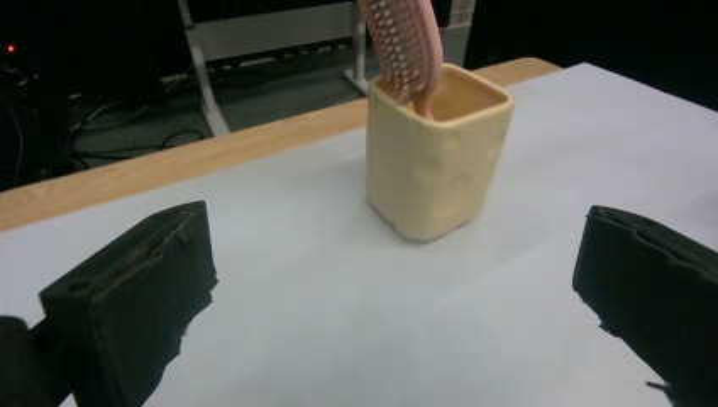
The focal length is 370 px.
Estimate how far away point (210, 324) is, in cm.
24.3
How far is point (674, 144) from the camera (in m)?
0.41
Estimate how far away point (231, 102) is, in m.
1.75
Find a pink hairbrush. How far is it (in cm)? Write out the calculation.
Location: (400, 19)
Edge pixels: (380, 64), (441, 43)
Apparent size = sqrt((441 - 380)**2 + (64 - 43)**2) = 65 px
Physical size ~ 3.8 cm
Depth = focal length * physical size / apparent size = 370 * 3.8 / 65 = 21.6 cm
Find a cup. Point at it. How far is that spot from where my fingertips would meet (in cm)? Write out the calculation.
Where the fingertips would meet: pixel (390, 228), depth ~ 11.4 cm
Cup: pixel (432, 156), depth ~ 23.5 cm
Forward = object depth - fingertip depth = 23.5 - 11.4 = 12.1 cm
Right of the fingertips ~ 3.7 cm
Down from the fingertips ~ -3.7 cm
Distance = sqrt(forward**2 + right**2 + down**2) = sqrt(12.1**2 + 3.7**2 + (-3.7)**2) = 13.2 cm
